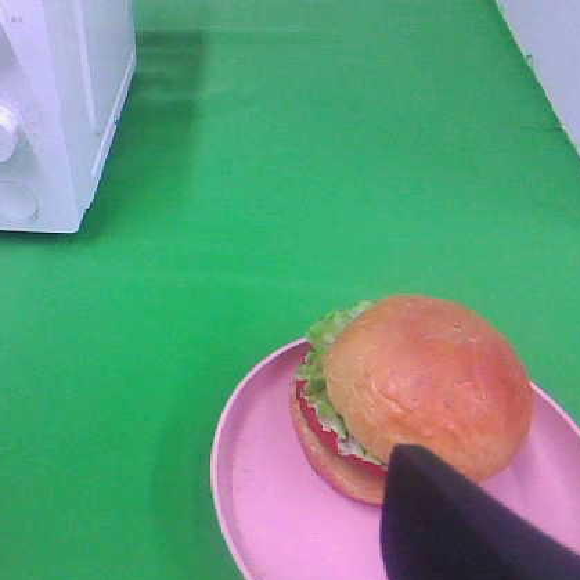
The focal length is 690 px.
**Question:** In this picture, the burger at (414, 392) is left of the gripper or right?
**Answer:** Going by the photo, right.

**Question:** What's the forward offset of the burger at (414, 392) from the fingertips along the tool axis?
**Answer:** 19.0 cm more.

